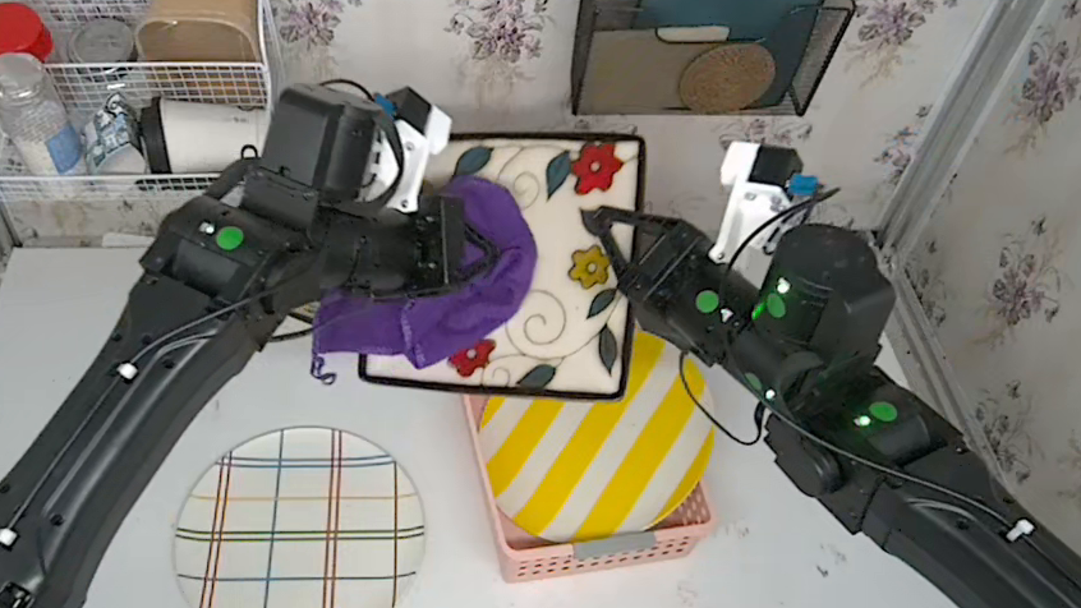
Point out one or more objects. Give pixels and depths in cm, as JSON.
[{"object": "round cork coaster", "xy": [721, 77], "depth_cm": 98.7}, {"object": "clear plastic bottle", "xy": [14, 82], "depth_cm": 86.8}]
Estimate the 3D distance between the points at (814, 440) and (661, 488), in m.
0.38
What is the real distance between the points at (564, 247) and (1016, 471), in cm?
68.3
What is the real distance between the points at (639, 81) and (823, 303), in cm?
51.6
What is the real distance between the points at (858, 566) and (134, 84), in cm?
88.0
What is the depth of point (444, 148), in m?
0.68
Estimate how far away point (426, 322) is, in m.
0.71
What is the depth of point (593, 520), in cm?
93.5
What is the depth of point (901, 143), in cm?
117.8
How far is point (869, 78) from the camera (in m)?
1.10
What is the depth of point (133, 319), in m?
0.50
